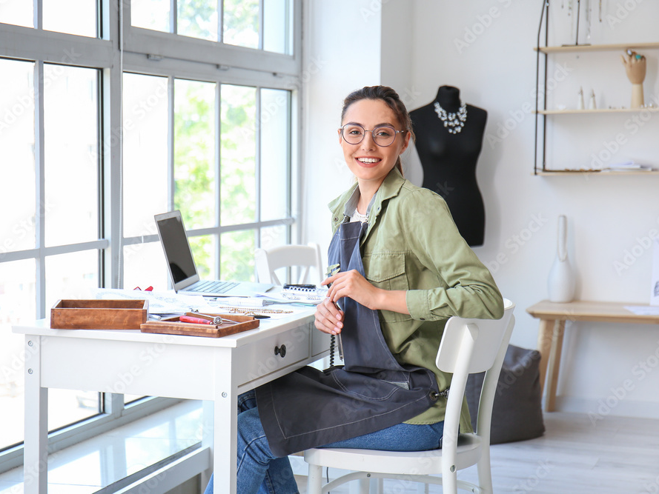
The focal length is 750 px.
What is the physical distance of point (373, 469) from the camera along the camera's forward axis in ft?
5.47

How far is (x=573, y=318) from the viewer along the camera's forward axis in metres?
3.57

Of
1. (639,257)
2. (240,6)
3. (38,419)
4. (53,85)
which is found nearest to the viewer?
(38,419)

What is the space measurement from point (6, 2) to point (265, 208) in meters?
1.63

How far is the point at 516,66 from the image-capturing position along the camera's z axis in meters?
3.94

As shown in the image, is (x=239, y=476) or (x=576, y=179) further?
(x=576, y=179)

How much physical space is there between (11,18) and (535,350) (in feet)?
8.45

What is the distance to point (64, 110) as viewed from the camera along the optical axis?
2.30m

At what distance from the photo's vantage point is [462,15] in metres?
4.01

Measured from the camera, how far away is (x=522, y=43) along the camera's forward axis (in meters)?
3.92

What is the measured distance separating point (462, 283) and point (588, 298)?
258 centimetres

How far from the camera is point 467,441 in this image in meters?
1.79

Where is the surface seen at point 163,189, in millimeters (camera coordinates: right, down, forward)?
(-613, -213, 2773)

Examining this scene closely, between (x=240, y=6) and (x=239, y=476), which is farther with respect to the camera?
(x=240, y=6)

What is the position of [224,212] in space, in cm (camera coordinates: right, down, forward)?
(-44, -15, 315)

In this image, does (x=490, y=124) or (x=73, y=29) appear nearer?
(x=73, y=29)

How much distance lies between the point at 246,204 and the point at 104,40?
1.10m

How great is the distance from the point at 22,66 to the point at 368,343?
4.21 feet

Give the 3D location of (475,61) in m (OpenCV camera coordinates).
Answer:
(0.78, -0.99, 4.00)

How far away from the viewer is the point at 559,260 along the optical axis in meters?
3.79

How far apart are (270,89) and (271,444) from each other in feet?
7.19

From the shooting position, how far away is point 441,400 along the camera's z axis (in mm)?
1705

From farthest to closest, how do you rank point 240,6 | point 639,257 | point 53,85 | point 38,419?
1. point 639,257
2. point 240,6
3. point 53,85
4. point 38,419
